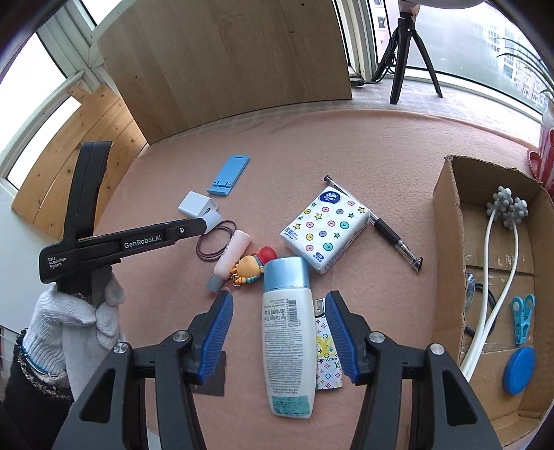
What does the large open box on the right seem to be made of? It seems to be made of brown cardboard.
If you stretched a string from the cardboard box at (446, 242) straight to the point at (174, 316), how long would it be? 300 mm
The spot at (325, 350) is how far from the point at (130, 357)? 147 mm
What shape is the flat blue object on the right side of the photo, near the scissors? Round, like a disc
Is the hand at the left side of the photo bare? No, it's gloved
